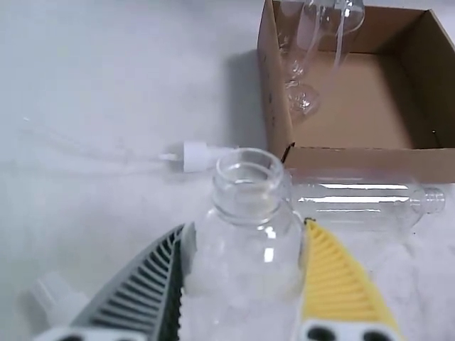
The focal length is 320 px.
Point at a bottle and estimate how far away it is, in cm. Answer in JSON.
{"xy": [362, 205], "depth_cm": 24.4}
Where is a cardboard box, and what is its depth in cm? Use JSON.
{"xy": [384, 120], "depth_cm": 28.7}
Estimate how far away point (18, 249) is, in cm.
20.5
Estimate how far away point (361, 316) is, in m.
0.08
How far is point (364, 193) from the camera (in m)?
0.25
